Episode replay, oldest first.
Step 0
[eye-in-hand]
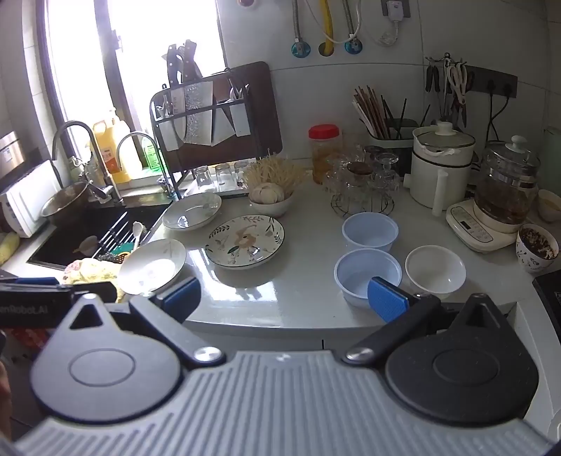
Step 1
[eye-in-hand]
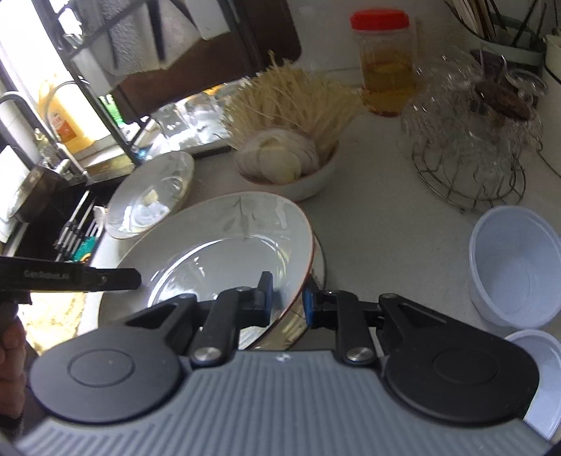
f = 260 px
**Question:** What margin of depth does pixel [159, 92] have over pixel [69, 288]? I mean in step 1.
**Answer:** approx. 0.277 m

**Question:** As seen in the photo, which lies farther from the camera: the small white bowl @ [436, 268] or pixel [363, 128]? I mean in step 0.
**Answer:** pixel [363, 128]

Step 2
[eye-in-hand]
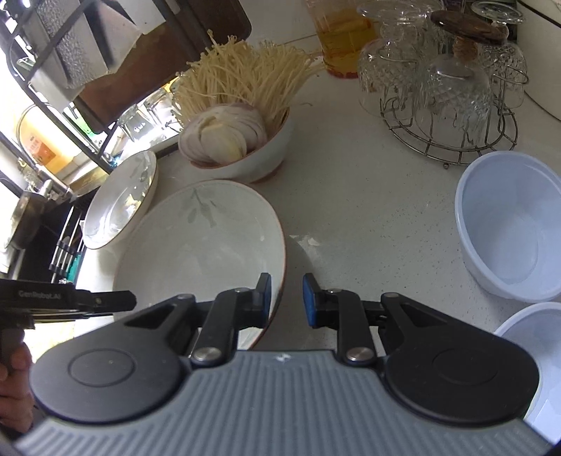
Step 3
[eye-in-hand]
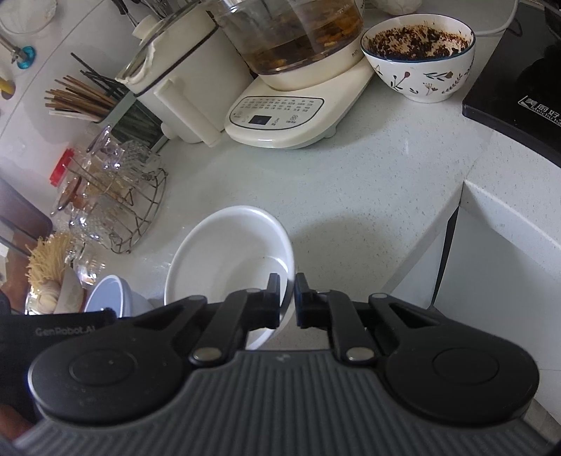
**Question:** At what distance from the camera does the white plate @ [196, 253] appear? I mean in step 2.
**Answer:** approx. 0.217 m

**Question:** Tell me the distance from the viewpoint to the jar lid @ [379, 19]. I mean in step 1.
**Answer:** approx. 0.271 m

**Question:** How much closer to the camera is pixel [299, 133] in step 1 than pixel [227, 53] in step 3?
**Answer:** 0.085 m

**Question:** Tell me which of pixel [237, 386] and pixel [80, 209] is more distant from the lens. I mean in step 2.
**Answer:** pixel [80, 209]

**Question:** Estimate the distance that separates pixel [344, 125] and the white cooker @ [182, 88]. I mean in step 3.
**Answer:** approx. 0.205 m

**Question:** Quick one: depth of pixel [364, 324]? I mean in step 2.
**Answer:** approx. 0.069 m

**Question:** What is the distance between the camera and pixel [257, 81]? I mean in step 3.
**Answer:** approx. 0.337 m

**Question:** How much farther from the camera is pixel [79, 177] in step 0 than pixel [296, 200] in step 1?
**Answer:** 0.733 m

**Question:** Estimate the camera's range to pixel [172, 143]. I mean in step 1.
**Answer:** approx. 0.477 m

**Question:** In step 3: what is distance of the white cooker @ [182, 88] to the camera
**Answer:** approx. 0.284 m

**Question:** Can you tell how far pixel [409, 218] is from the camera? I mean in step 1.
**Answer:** approx. 0.260 m

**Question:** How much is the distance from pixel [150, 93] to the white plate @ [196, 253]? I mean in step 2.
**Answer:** approx. 0.334 m

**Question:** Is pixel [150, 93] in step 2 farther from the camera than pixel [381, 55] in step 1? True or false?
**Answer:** true

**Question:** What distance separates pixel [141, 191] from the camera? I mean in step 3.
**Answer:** approx. 0.377 m

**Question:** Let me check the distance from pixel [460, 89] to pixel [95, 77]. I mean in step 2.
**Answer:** approx. 0.450 m

